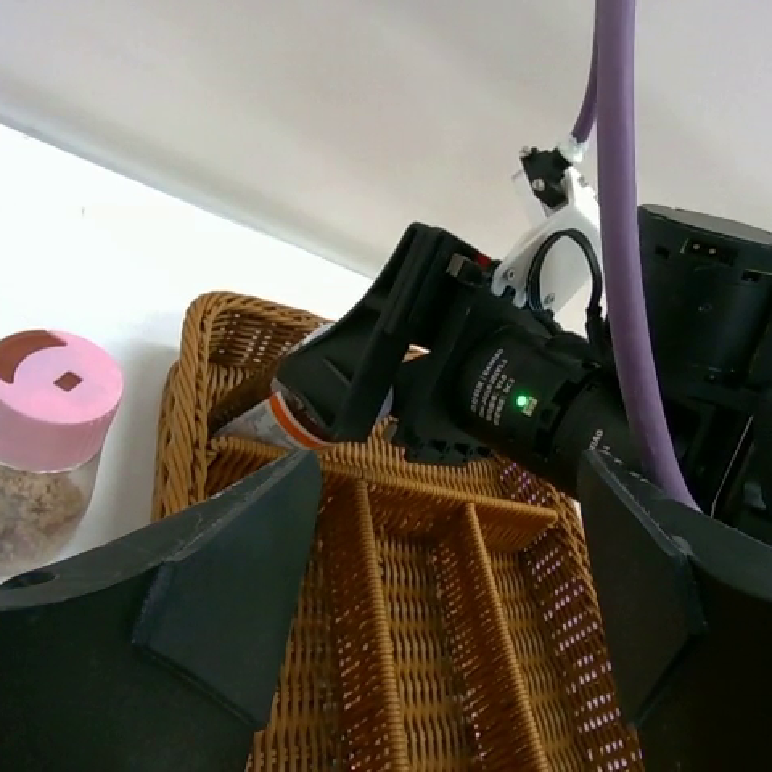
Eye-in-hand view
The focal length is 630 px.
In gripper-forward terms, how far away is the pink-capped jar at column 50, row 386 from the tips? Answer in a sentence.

Moving straight along its axis, the tool tip reaches the level of the pink-capped jar at column 50, row 386 after 0.069 meters.

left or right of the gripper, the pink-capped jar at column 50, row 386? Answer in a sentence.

To bring the tool in line with the pink-capped jar at column 50, row 386, nudge it left.

